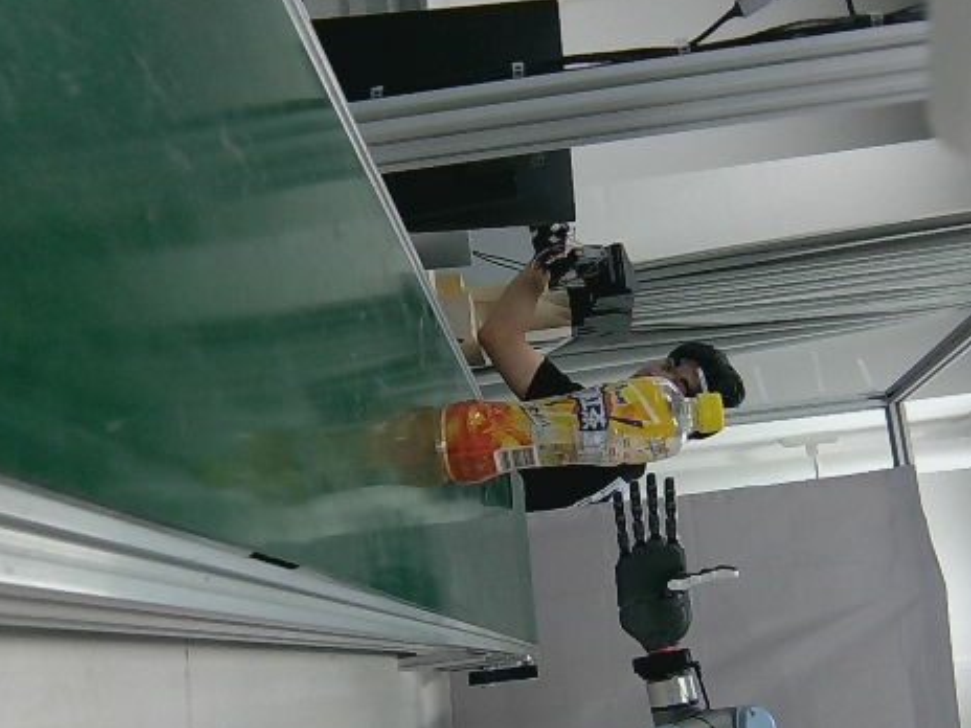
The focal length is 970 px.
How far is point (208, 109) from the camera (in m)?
0.300
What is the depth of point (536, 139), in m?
0.756
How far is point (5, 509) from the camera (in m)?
0.176
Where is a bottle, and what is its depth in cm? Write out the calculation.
Pixel: (639, 419)
Edges: (576, 391), (585, 462)
Apparent span = sqrt((585 - 576)^2 + (462 - 391)^2) = 72 px
True span: about 5.8 cm
Depth = focal length * true span / apparent span = 970 * 5.8 / 72 = 78.1 cm
